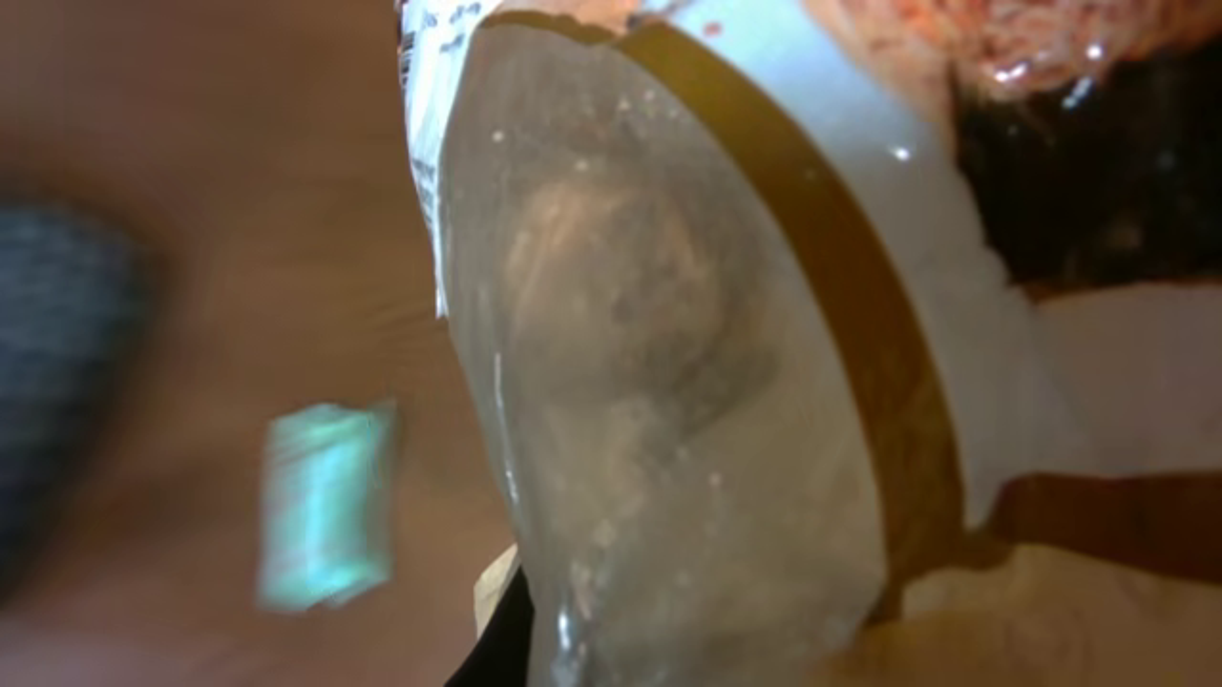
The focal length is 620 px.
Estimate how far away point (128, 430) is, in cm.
52.0
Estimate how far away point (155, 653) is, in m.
0.455
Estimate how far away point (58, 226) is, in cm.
49.8
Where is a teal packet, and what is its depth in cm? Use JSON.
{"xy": [325, 565], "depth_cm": 43.3}
